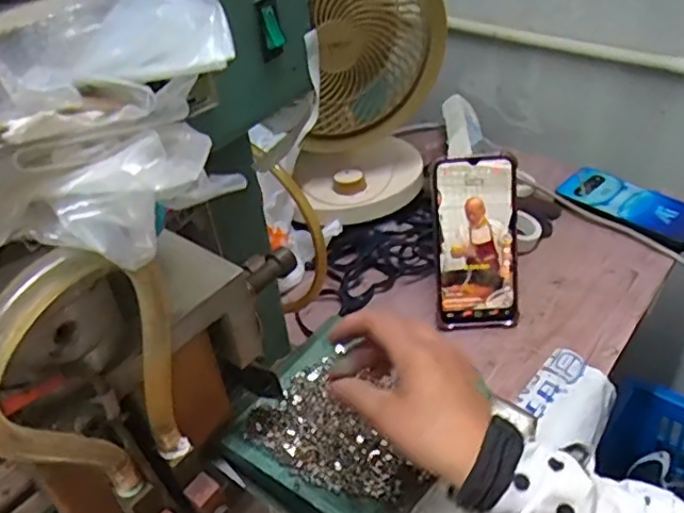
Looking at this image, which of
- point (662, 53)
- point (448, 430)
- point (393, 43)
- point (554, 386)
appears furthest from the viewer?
point (662, 53)

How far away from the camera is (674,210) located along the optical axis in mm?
722

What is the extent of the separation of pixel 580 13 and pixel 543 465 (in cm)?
81.9

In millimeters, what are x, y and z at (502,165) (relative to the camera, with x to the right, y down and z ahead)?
(148, -84, 579)

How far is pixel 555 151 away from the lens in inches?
42.57

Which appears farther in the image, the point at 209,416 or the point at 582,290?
the point at 582,290

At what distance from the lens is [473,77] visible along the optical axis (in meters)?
1.088

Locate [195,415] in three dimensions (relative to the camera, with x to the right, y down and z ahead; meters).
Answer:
(-0.056, 0.060, 0.238)

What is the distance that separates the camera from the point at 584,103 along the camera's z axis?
97.9 cm

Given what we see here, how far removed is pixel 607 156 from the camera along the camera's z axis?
3.327 ft

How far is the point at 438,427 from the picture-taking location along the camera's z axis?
349 millimetres

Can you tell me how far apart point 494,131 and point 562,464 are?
88.0cm

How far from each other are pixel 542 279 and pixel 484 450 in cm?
36.6

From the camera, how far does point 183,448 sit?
0.730 ft

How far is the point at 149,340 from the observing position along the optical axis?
195 mm

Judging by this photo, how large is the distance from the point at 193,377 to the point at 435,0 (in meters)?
0.501

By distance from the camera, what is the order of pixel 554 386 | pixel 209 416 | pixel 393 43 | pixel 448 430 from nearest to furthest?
pixel 209 416 → pixel 448 430 → pixel 554 386 → pixel 393 43

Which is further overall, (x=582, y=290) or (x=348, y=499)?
(x=582, y=290)

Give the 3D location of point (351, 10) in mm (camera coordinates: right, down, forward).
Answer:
(9, -241, 614)

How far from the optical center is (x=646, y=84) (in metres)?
0.883

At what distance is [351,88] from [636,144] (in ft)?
1.740

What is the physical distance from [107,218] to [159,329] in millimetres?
64

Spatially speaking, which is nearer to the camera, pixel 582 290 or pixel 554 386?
pixel 554 386
